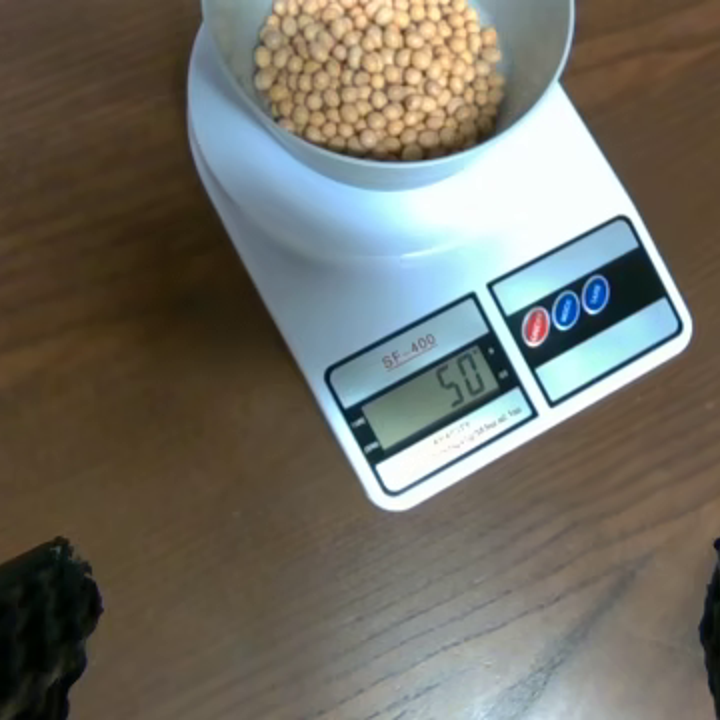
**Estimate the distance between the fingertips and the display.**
Around 0.161 meters

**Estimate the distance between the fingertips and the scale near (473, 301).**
Around 0.173 meters

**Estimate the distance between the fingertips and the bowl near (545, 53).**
Around 0.194 meters

